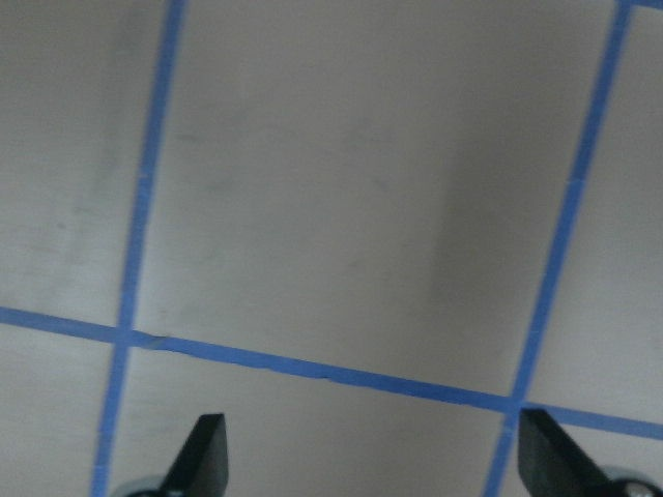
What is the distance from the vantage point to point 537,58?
262mm

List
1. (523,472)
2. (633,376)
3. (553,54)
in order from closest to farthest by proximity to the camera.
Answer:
1. (523,472)
2. (553,54)
3. (633,376)

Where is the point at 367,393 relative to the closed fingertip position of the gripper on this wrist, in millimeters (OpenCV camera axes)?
(8, 30, 129)

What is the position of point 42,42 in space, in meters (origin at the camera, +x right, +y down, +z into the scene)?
(-0.159, -0.113, 0.262)

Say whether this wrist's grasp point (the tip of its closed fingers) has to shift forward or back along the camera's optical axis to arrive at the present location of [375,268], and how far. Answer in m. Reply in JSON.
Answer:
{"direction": "forward", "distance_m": 0.119}

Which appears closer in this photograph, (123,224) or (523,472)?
(523,472)

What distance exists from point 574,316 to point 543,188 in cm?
7.8

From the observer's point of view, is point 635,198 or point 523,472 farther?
point 635,198

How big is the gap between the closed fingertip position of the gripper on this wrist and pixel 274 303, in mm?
133

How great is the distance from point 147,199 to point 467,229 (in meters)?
0.183

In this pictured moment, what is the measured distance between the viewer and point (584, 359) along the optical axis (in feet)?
0.938

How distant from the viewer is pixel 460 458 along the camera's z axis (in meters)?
0.295

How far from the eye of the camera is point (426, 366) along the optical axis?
28.7 centimetres

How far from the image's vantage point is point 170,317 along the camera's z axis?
28.3 centimetres

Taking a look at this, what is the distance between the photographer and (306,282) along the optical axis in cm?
28.0

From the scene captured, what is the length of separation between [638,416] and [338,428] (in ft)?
0.600

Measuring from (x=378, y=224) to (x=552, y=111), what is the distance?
114 millimetres

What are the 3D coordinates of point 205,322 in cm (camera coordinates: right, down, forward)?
(-7.5, 4.4, 28.4)

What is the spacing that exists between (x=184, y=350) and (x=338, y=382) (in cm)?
9.3

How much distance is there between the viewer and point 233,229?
0.276 meters

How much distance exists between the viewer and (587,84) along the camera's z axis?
0.264 m

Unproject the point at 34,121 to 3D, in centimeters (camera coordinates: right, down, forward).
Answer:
(-16.7, -7.1, 26.8)

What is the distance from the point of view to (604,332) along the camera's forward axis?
0.930 feet

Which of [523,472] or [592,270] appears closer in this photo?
[523,472]

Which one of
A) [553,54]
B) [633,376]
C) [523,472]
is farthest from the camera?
[633,376]

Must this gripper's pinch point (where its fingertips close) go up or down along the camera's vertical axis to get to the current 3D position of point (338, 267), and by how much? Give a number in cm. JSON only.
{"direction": "up", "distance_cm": 4.7}

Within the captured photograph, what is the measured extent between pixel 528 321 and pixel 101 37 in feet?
0.948
